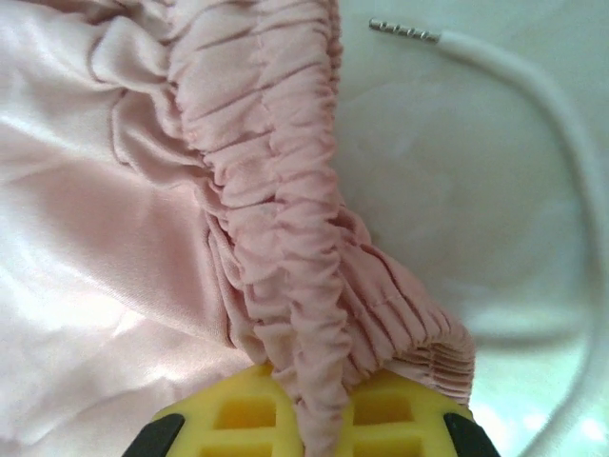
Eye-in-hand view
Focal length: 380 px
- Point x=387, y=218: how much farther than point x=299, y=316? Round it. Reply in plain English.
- Along the depth axis, point x=387, y=218 lies beyond point x=299, y=316 by 2 inches.
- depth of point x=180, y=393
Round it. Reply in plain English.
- The camera is separated from point x=180, y=393 by 5 inches.
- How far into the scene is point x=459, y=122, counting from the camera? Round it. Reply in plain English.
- The distance between the lens and point x=459, y=122 is 4 inches.
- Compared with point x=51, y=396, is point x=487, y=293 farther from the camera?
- no
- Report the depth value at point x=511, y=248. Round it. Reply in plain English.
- In this image, the depth of point x=511, y=248 is roughly 4 inches.
